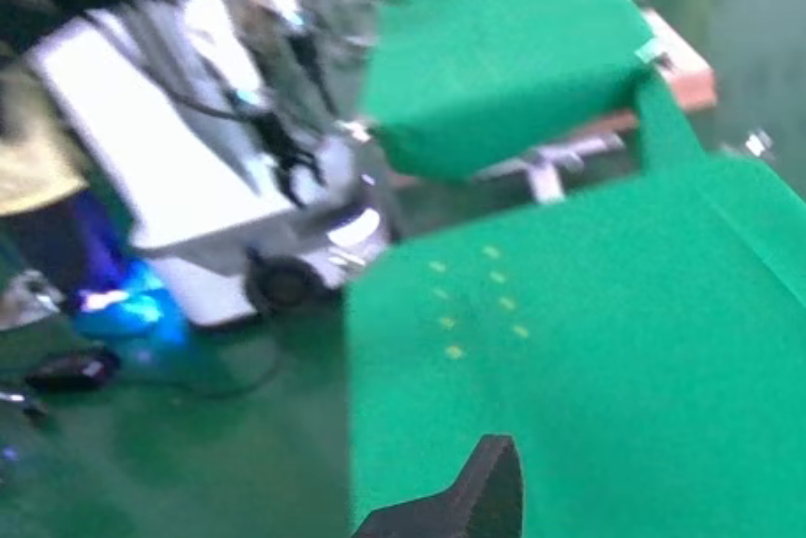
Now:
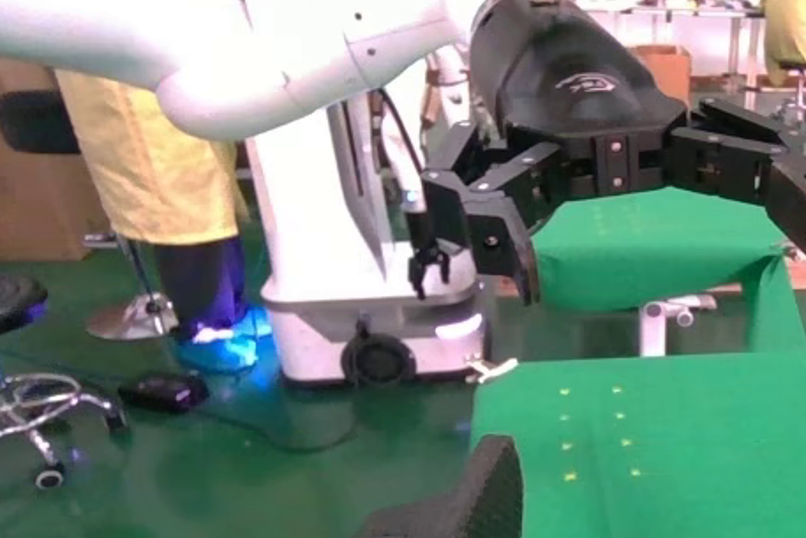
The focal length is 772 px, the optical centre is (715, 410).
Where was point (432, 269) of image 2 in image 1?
[301, 172]
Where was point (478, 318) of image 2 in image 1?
[374, 215]
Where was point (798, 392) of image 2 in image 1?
[686, 210]
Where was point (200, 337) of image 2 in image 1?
[90, 305]
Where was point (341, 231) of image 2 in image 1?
[194, 157]
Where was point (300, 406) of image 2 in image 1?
[220, 350]
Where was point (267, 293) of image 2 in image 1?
[138, 242]
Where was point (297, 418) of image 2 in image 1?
[220, 364]
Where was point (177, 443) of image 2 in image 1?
[107, 418]
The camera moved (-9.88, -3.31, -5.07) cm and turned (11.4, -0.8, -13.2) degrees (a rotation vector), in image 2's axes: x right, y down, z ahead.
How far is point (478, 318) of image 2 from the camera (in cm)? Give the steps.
Same point in image 1: (374, 215)
Lens distortion: small
With the camera's turn undone = (374, 215) rotated by (-11.4, 0.8, 13.2) degrees = (433, 304)
Parallax in x = 433 - 478 = -45 px
Pixels from centre = 433 - 715 = -282 px
Depth = (focal length × move right - pixels from centre × move ahead) / parallax = (772 × (-9.88) - (-282) × (-5.07)) / (-45) = (-7627.36 - 1429.74) / (-45) = -9057.1 / (-45) = 201.3 cm
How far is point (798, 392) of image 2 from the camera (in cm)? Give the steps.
Same point in image 1: (686, 210)
Lens distortion: small
With the camera's turn undone = (686, 210) rotated by (-11.4, 0.8, 13.2) degrees = (725, 367)
Parallax in x = 725 - 798 = -73 px
Pixels from centre = 725 - 715 = 10 px
Depth = (focal length × move right - pixels from centre × move ahead) / parallax = (772 × (-9.88) - 10 × (-5.07)) / (-73) = (-7627.36 - (-50.7)) / (-73) = -7576.66 / (-73) = 103.8 cm
